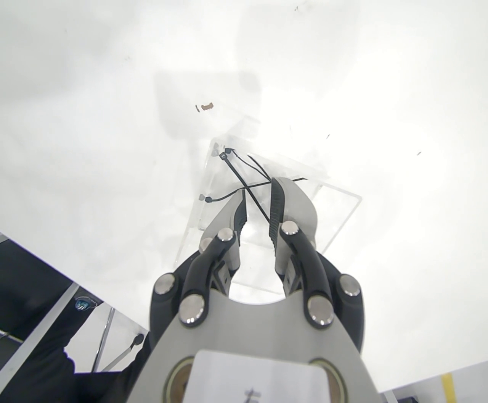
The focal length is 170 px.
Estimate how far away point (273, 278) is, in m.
0.186
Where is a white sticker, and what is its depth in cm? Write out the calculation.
Position in the image: (259, 378)
Edges: (189, 376), (327, 376)
Span in pixels = 327 − 189 = 138 px
True span ≈ 3.5 cm
Depth = focal length × true span ÷ span in pixels = 170 × 3.5 ÷ 138 = 4.3 cm
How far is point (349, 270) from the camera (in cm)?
18.6
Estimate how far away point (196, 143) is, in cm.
12.9
